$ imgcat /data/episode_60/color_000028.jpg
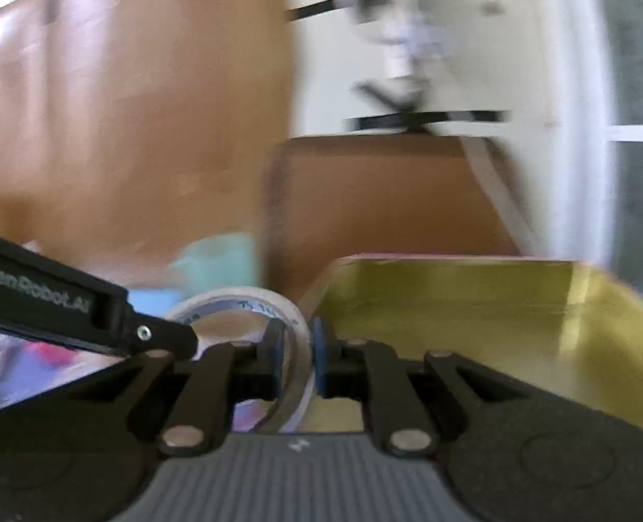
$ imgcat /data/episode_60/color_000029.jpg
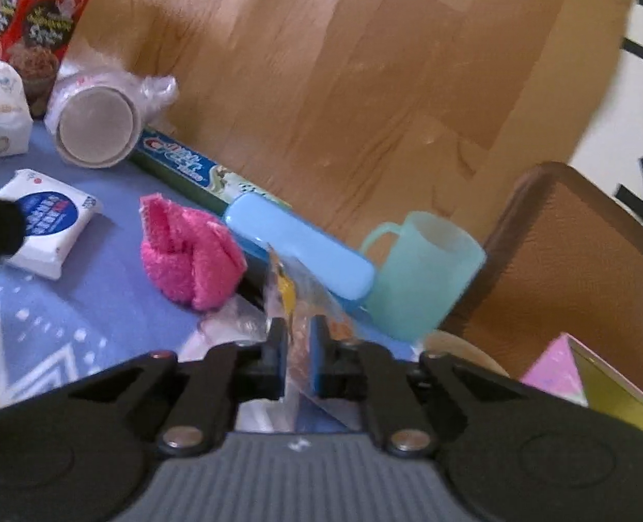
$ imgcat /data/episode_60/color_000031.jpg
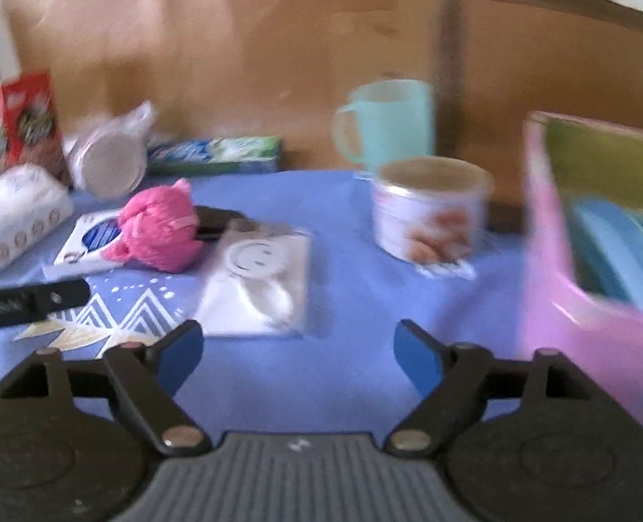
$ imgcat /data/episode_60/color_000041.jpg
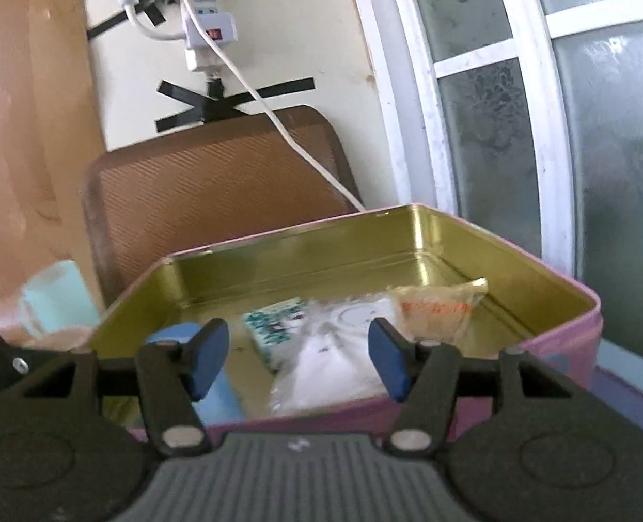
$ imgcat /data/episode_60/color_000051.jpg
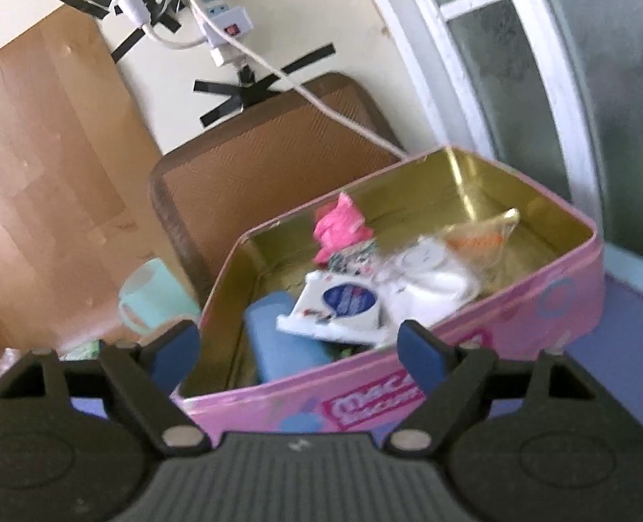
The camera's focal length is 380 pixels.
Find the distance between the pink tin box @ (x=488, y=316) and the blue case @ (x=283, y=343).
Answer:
15.7 centimeters
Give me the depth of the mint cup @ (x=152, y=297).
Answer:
It's about 47.4 centimeters away.
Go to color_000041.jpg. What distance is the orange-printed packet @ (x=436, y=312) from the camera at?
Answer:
I'd estimate 25.6 centimeters.
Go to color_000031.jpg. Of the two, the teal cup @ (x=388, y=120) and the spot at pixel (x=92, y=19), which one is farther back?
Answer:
The spot at pixel (x=92, y=19) is further.
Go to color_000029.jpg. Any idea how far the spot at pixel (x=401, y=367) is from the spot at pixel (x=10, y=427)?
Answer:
~8.2 centimeters
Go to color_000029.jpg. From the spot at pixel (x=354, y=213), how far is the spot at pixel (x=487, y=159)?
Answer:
Best guess: 15.7 centimeters.
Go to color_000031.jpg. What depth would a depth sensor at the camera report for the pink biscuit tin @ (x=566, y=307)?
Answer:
I'd say 12.6 centimeters.
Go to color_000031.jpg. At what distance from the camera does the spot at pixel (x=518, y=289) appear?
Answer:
22.6 centimeters from the camera.
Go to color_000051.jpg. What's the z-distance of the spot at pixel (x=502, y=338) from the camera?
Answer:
It's about 20.0 centimeters away.
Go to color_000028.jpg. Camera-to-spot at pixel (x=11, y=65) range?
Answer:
About 43.3 centimeters from the camera.
